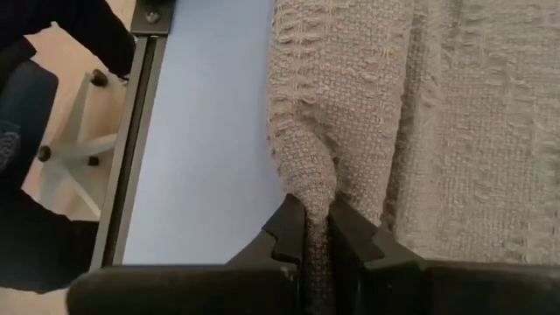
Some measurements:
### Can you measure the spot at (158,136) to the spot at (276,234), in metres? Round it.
0.10

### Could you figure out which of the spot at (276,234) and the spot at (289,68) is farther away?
spot at (289,68)

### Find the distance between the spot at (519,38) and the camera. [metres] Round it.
0.12

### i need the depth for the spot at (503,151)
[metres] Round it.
0.12

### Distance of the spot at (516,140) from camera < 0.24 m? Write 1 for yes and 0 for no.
1

